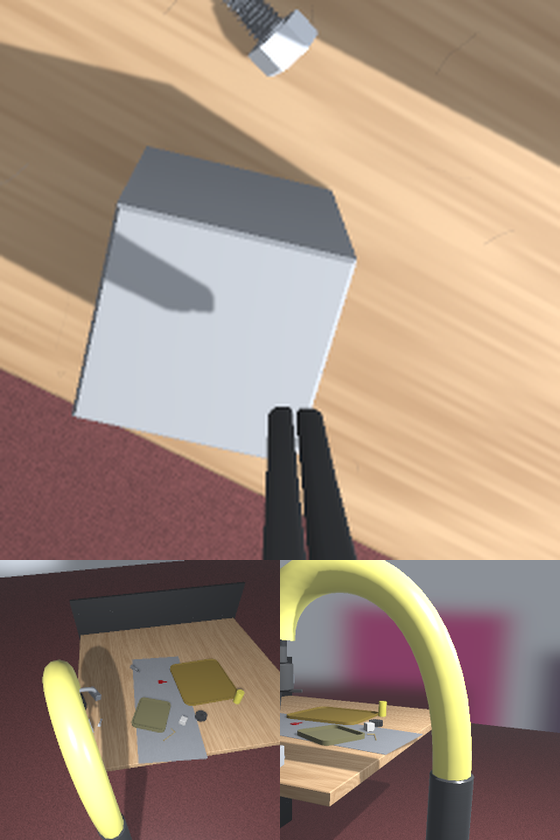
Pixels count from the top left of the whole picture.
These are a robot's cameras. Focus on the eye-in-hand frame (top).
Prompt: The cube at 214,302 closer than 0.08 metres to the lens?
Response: no

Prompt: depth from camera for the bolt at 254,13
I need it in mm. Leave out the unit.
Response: 154

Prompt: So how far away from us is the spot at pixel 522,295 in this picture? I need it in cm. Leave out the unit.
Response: 19.3

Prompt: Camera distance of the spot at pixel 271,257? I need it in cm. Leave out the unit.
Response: 13.9

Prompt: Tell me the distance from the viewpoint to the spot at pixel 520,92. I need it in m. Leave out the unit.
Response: 0.173

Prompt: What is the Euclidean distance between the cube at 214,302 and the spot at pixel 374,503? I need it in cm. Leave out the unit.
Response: 9.8

